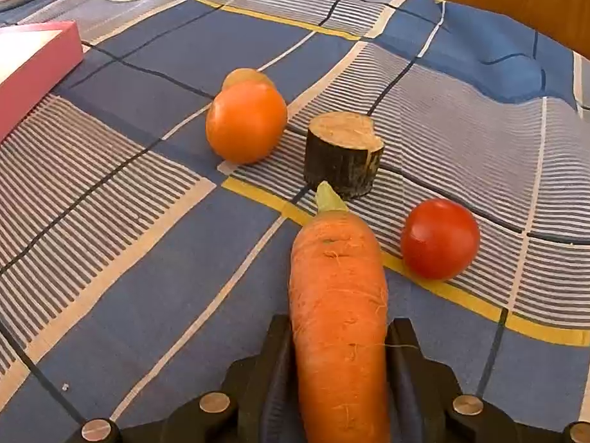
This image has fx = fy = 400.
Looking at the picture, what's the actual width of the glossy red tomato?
27 millimeters.
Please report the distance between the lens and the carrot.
108 millimeters.
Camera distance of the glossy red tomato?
132 millimeters.
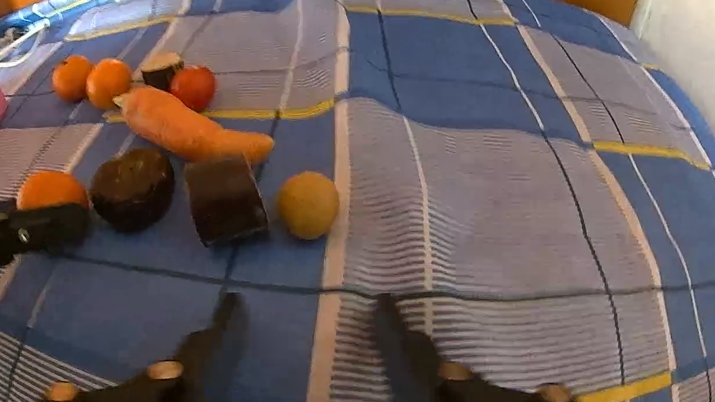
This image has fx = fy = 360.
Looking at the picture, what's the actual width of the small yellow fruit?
24 millimeters.
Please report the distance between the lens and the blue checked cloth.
146 millimeters.
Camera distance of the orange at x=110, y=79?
212 millimeters.
